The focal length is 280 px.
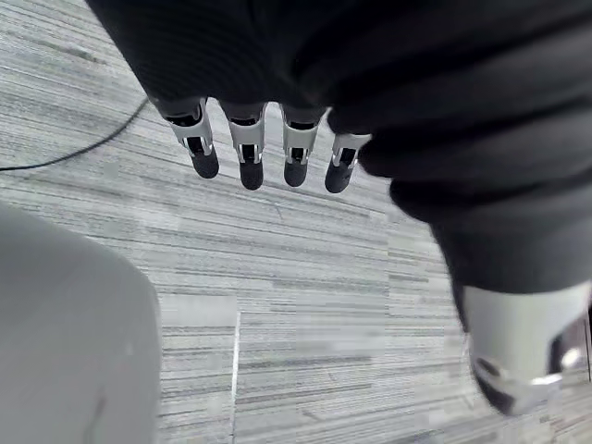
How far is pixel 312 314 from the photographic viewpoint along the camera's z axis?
63.0 centimetres

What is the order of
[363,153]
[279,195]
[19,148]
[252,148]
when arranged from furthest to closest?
[279,195], [19,148], [252,148], [363,153]

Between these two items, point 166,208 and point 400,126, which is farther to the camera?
point 166,208

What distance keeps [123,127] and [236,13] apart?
57.2 centimetres

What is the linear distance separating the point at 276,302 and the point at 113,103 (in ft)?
1.578

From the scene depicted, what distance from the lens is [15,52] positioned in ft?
1.451

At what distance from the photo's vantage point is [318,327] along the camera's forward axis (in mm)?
633

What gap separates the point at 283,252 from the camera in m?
0.618

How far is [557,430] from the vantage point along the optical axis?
1.024 meters

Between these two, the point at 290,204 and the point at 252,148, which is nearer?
the point at 252,148

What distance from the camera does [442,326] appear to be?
0.818 m

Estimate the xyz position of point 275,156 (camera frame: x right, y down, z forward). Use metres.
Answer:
(-0.066, -0.170, 0.641)

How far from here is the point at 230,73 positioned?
0.061 m

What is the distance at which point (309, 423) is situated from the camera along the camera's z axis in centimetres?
59.2

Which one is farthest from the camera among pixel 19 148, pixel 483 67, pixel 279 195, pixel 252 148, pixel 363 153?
pixel 279 195

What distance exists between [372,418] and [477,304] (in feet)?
2.393

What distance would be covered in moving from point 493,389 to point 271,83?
0.128 m

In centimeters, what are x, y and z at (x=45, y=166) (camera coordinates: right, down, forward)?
(-40.9, -10.3, 44.2)

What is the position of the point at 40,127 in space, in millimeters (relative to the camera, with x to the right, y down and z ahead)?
(-424, -167, 446)

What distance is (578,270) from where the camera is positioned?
6.9cm

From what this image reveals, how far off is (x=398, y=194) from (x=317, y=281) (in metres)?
0.598

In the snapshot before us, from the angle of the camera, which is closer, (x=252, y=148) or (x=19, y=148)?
(x=252, y=148)

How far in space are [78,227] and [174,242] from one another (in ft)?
0.470
